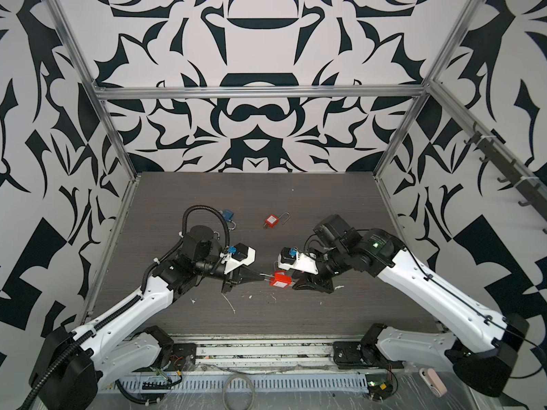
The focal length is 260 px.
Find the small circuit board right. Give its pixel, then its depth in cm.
(380, 386), 71.5 cm
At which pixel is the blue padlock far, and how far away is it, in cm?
(227, 215), 107.8 cm
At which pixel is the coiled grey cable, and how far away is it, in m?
(251, 383), 0.712 m
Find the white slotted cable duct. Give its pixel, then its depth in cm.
(152, 382), 74.0 cm
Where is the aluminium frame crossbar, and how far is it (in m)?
(412, 92), 0.981 m
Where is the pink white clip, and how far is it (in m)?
(429, 376), 0.695 m
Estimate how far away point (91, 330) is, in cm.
43.2
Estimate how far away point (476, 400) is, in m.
0.693
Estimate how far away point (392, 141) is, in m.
1.139
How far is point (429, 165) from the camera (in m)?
0.969
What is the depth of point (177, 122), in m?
1.083
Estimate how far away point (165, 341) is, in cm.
68.3
